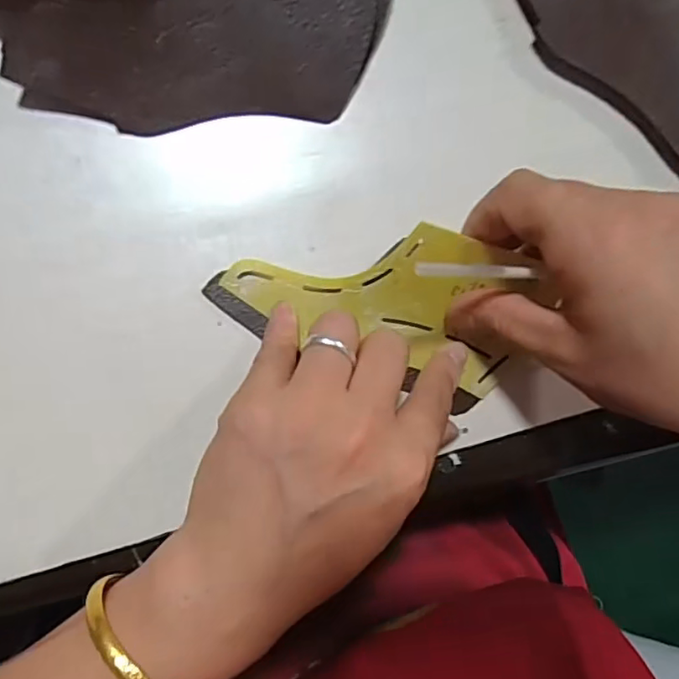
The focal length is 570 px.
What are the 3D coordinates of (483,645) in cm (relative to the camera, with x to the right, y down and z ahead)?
(5.2, 11.2, 19.2)

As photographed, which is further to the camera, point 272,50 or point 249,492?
point 272,50

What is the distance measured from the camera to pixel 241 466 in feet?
0.649

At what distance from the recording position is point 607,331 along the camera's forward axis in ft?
0.654

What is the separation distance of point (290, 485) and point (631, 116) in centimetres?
23.4

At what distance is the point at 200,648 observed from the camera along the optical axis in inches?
7.47

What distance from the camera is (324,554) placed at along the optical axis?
0.198m

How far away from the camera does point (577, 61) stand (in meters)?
0.280

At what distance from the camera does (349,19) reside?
0.870 ft

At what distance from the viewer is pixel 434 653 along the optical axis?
190 millimetres

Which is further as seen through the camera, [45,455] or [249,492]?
[45,455]

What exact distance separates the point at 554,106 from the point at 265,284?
6.32 inches

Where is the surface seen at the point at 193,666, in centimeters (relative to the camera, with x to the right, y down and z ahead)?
(-5.2, 11.7, 19.0)

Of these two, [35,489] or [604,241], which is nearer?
[604,241]

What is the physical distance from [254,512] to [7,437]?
14.1 centimetres

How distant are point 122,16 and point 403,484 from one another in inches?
8.54

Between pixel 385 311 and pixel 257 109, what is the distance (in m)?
0.104

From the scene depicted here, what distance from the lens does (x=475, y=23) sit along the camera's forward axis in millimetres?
288

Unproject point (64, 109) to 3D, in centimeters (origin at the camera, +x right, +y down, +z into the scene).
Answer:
(-11.5, -9.3, 26.3)

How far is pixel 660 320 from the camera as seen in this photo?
0.624 ft

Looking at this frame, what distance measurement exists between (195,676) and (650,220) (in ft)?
0.738
